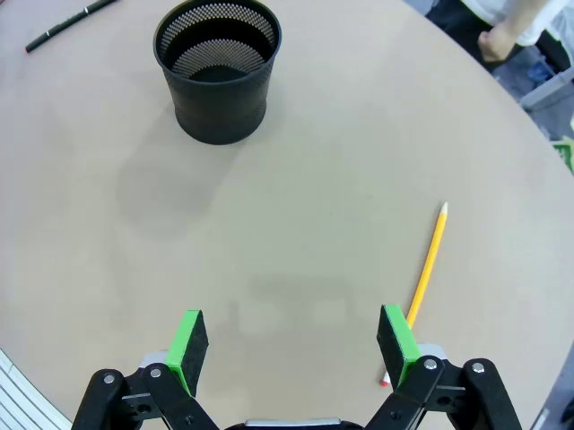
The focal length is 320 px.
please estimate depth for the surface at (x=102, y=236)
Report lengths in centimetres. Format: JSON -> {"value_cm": 24.5}
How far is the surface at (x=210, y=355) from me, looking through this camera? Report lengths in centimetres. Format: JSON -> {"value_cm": 24.6}
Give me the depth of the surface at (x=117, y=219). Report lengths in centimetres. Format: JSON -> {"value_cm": 24.9}
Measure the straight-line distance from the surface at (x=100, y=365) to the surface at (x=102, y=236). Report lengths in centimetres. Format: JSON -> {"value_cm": 11.2}
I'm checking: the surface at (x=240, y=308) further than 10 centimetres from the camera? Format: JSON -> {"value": true}
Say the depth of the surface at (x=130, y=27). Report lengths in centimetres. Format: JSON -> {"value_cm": 27.6}
